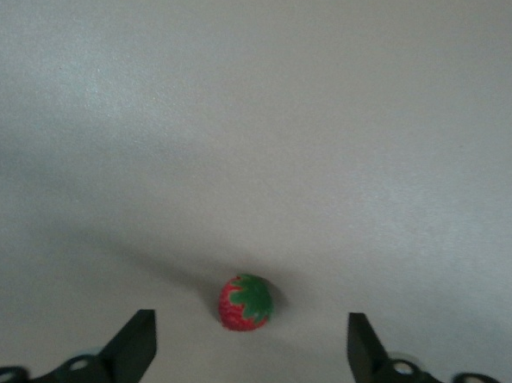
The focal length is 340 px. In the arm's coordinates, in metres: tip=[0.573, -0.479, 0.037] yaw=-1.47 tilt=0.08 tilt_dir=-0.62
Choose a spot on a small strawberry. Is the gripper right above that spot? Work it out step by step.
Small strawberry: pixel (246, 302)
Where the gripper would land: (252, 321)
Offset right in the picture ~ -0.003 m
Offset up in the picture ~ 0.011 m
Picture right, in the arm's axes = (cos(yaw), sin(yaw)) = (cos(-1.47), sin(-1.47)) = (0.101, -0.995)
Picture up, in the arm's axes = (-sin(yaw), cos(yaw)) = (0.995, 0.101)
Move = offset right * picture right + offset up * picture up = -0.003 * (0.101, -0.995) + 0.011 * (0.995, 0.101) = (0.011, 0.004) m
Target = tip + move = (0.573, -0.479) + (0.011, 0.004) = (0.584, -0.475) m
Distance to move = sqrt(0.011**2 + 0.004**2) = 0.012 m
Lined up (within 0.02 m)? 0.012 < 0.02, so yes
